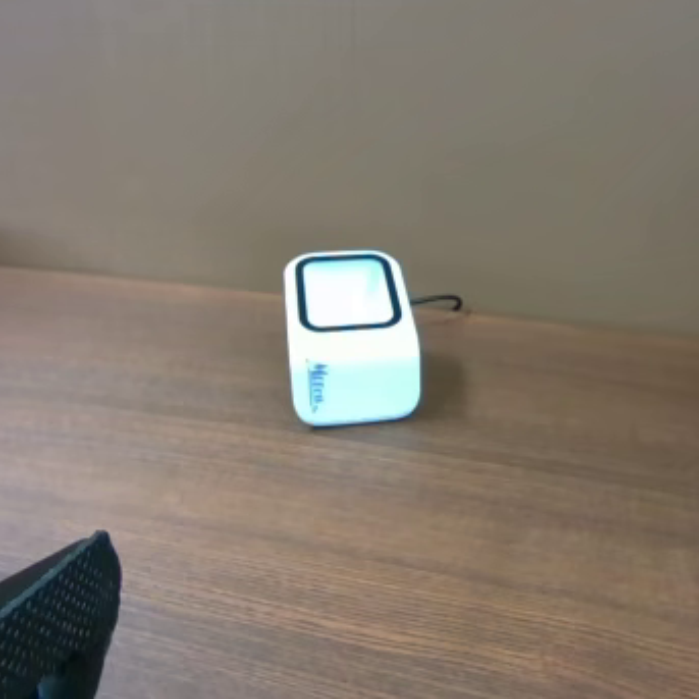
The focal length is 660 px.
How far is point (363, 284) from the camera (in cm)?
50.7
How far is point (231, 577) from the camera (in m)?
0.34
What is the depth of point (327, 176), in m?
0.63
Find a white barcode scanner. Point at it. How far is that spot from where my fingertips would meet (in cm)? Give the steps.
Where the fingertips would meet: pixel (436, 573), depth ≈ 9.5 cm
White barcode scanner: pixel (351, 331), depth ≈ 46.5 cm
Forward = object depth - fingertip depth = 46.5 - 9.5 = 37.0 cm
Right of the fingertips ≈ -6.0 cm
Down from the fingertips ≈ -3.4 cm
Straight-line distance = sqrt(forward^2 + right^2 + down^2) = sqrt(37.0^2 + (-6.0)^2 + (-3.4)^2) = 37.6 cm
